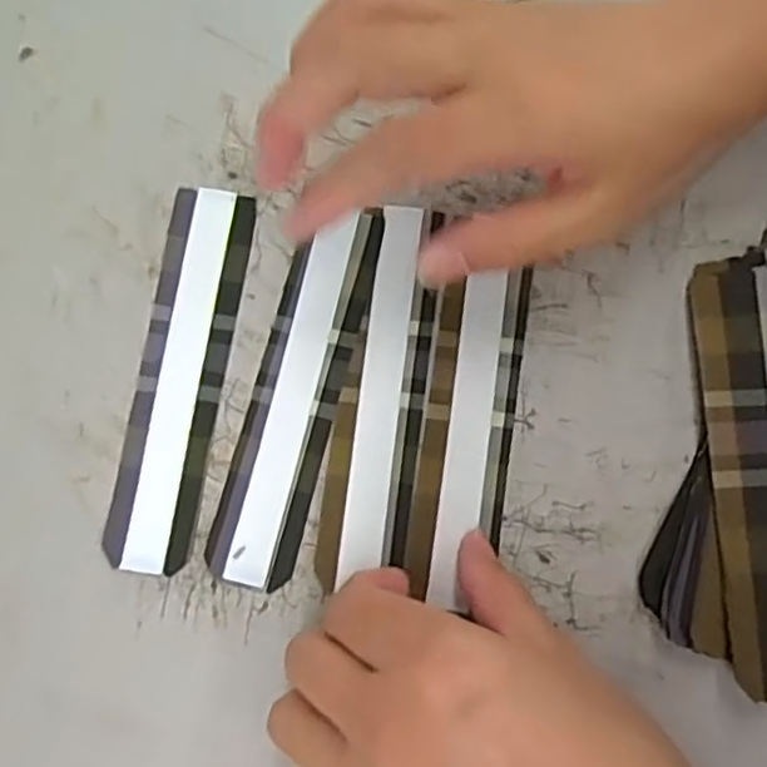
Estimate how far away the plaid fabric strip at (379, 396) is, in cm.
29.6
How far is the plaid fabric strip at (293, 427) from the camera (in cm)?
29.6
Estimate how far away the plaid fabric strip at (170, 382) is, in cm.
30.1
